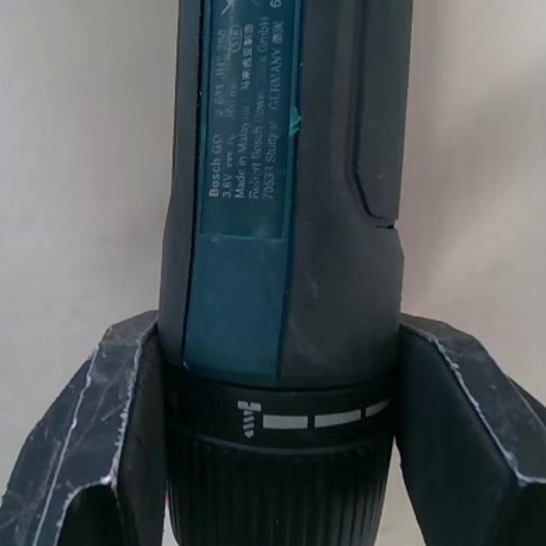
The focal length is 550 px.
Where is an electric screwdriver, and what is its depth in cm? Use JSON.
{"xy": [282, 296], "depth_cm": 7.3}
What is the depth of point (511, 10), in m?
0.098
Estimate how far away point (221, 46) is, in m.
0.072
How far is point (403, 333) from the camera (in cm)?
8.4
